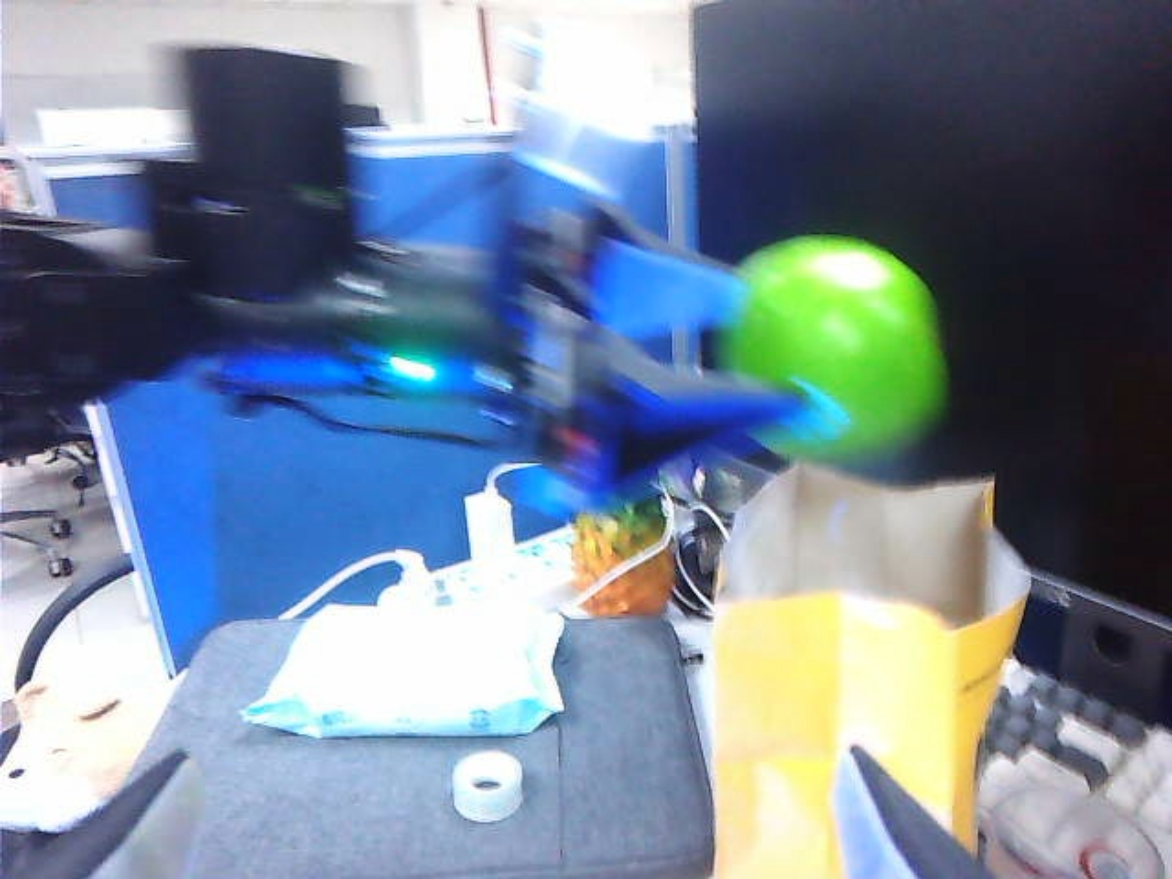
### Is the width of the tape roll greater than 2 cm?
Yes

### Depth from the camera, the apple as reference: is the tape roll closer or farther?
farther

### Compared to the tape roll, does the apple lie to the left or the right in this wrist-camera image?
right

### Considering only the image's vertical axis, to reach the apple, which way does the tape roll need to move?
up

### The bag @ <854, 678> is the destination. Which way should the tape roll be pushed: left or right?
right

